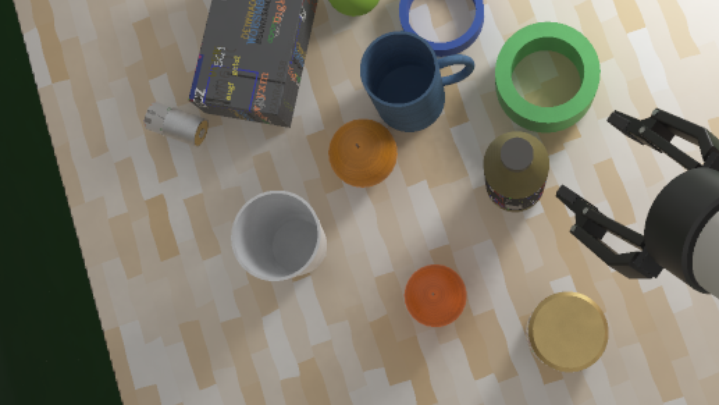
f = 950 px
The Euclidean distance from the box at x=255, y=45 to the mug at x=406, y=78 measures 16.8 cm.
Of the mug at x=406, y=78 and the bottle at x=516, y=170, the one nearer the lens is the bottle.
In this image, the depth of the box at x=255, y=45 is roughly 101.5 cm.
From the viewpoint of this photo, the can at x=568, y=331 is 87.6 cm away.
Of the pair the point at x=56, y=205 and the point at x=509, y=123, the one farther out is the point at x=56, y=205.
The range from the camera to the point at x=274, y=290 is 103.5 cm.
